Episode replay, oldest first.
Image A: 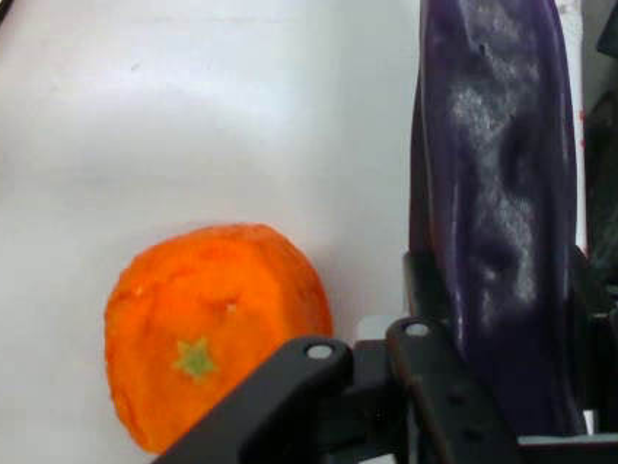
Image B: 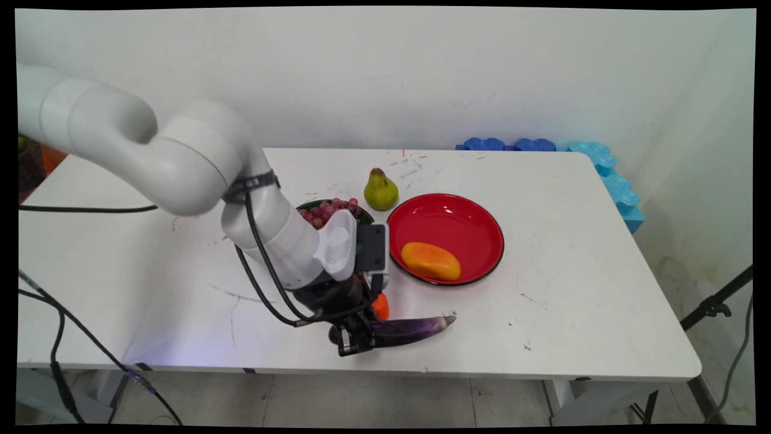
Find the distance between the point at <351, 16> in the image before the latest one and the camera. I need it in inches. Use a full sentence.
Measured from the camera, the point at <351, 16> in the image before the latest one is 10.2 inches away.
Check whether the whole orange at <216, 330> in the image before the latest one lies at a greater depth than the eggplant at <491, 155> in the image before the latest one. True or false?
true
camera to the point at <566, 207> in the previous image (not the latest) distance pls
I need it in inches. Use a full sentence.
From the lens, the point at <566, 207> in the previous image (not the latest) is about 6.9 inches away.
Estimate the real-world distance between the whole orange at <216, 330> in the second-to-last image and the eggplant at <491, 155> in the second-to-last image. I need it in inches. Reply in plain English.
Straight-line distance, the whole orange at <216, 330> in the second-to-last image to the eggplant at <491, 155> in the second-to-last image: 3.0 inches.
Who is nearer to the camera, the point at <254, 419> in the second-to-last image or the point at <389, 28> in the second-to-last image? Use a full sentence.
Between the point at <389, 28> in the second-to-last image and the point at <254, 419> in the second-to-last image, the nearer to the camera turns out to be the point at <254, 419> in the second-to-last image.
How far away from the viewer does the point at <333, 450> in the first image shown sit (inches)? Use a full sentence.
The depth of the point at <333, 450> in the first image shown is 5.7 inches.
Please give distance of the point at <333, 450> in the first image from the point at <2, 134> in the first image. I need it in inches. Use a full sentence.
The point at <333, 450> in the first image and the point at <2, 134> in the first image are 6.4 inches apart.
